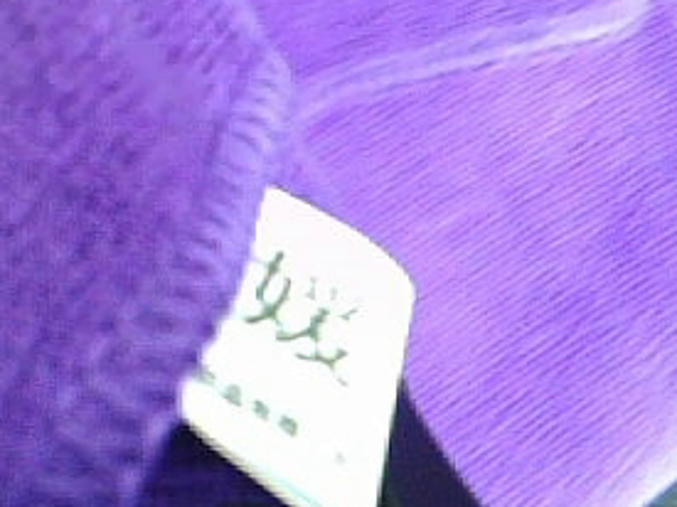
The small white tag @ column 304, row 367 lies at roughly 0.090 m from the camera.
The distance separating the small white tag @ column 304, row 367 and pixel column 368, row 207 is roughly 0.091 m.
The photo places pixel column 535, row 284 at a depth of 0.193 m.
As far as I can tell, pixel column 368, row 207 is 0.179 m from the camera.
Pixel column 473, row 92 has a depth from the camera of 0.186 m.
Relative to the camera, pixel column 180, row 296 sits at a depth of 0.087 m.
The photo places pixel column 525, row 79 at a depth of 0.190 m.
